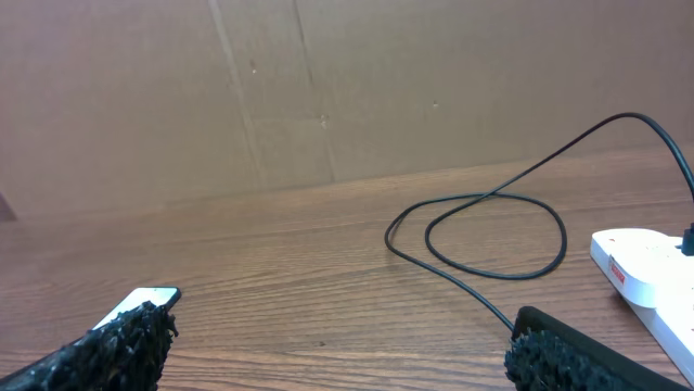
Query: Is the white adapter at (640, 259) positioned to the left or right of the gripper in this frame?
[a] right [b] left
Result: [a]
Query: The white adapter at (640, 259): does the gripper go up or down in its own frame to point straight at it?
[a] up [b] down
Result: [b]
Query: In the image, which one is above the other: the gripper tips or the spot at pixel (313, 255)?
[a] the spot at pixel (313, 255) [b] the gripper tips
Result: [a]
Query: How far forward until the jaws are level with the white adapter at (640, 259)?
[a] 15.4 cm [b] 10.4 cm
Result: [a]
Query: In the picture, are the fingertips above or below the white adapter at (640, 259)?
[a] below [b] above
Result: [a]
